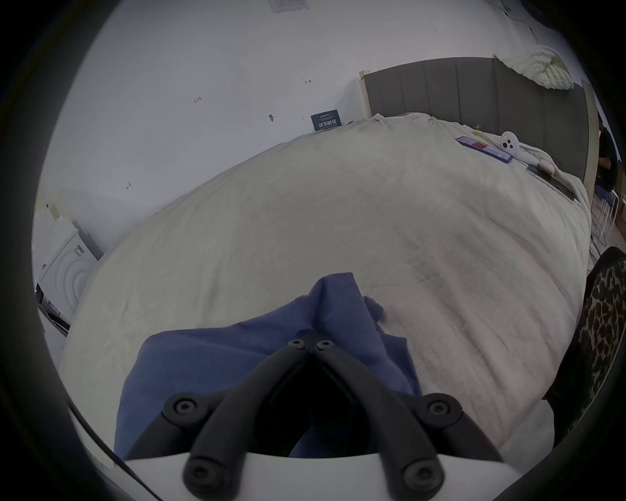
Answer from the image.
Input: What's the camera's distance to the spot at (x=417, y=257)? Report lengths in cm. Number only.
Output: 16.3
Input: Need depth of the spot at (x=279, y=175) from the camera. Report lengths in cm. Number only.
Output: 42.1
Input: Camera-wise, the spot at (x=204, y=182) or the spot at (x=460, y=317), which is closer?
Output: spot at (x=460, y=317)
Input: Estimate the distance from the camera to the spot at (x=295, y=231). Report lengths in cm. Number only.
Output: 23.9
